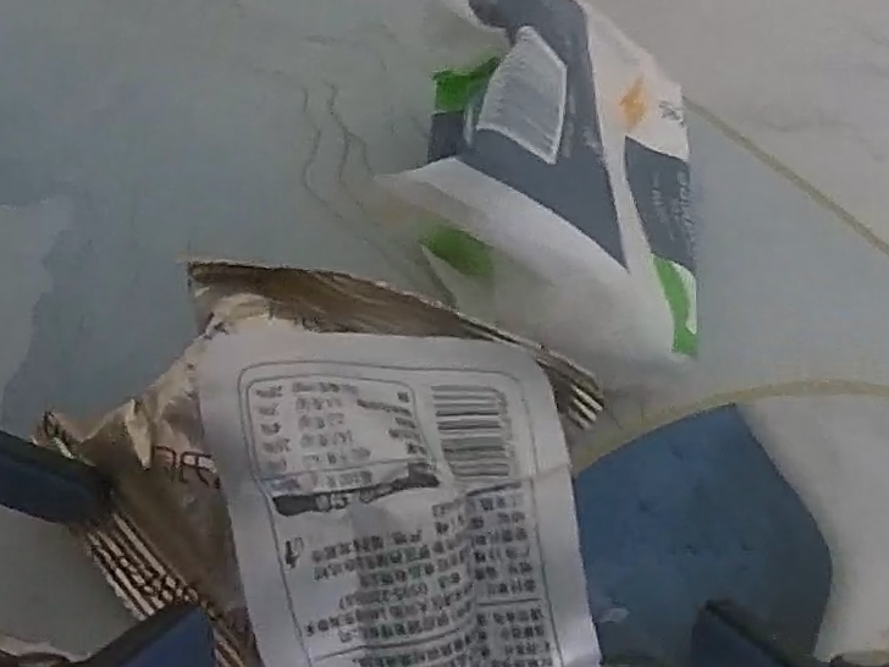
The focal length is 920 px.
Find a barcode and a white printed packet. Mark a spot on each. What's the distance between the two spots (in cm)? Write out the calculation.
Barcode: pixel (523, 105), depth ≈ 17.7 cm
White printed packet: pixel (393, 480), depth ≈ 16.4 cm
Difference in the image plane ≈ 7.8 cm
Depth difference = 17.7 − 16.4 = 1.3 cm
Straight-line distance = √(difference in the image plane² + depth difference²) = √(7.8² + 1.3²) = 7.9 cm
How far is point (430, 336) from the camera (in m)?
0.185
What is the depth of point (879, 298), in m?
0.247
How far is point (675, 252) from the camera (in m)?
0.222
